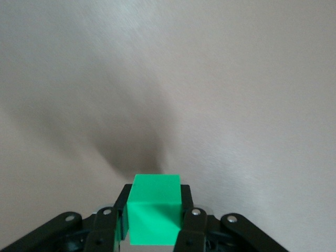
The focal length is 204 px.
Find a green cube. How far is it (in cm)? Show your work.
Position in the image: (155, 209)
Edges: (127, 209), (181, 209)
Size in pixels = 181 - 127 = 54 px
True size: about 3.5 cm
Distance = focal length * true size / size in pixels = 204 * 3.5 / 54 = 13.2 cm
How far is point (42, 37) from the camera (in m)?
0.172
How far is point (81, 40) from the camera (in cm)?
17.4
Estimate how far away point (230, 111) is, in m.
0.192
